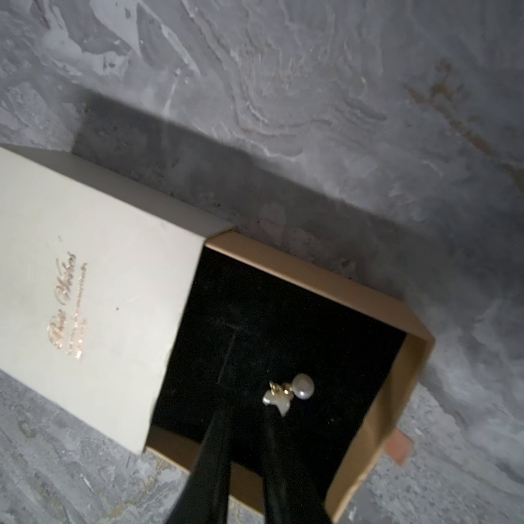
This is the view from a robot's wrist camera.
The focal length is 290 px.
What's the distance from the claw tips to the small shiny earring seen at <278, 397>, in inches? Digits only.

0.9

